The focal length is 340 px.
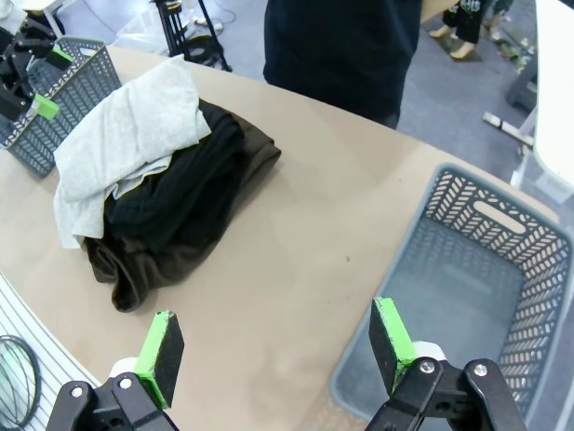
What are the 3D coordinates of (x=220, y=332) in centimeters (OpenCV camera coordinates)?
(-9.0, 15.7, 43.2)

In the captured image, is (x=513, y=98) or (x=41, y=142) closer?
(x=41, y=142)

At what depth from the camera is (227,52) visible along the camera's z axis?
2046 millimetres

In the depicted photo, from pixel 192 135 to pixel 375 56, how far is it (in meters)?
0.378

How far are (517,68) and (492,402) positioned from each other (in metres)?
2.745

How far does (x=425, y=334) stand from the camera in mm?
409

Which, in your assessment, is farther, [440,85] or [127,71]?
[440,85]

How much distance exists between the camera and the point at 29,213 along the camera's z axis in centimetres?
54.2

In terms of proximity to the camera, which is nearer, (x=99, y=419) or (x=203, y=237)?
(x=99, y=419)

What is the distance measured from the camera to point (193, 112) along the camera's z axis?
38.7cm

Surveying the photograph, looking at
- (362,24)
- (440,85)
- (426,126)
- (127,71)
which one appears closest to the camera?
(362,24)

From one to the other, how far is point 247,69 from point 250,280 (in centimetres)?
179.4

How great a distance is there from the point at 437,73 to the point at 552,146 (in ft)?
5.226

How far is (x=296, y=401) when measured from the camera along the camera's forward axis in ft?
1.267

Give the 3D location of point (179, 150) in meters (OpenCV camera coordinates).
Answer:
(-0.132, -0.080, 0.397)

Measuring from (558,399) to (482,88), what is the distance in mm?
1843

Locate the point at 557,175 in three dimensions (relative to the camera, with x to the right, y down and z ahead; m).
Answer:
(0.538, -0.085, 0.518)

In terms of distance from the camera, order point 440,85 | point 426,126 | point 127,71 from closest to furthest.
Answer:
1. point 127,71
2. point 426,126
3. point 440,85

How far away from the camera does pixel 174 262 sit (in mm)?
446

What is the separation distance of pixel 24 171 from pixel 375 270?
29.35 inches

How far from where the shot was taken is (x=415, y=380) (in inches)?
3.39

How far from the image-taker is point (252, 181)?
501mm

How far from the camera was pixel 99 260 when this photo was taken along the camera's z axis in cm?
45.1
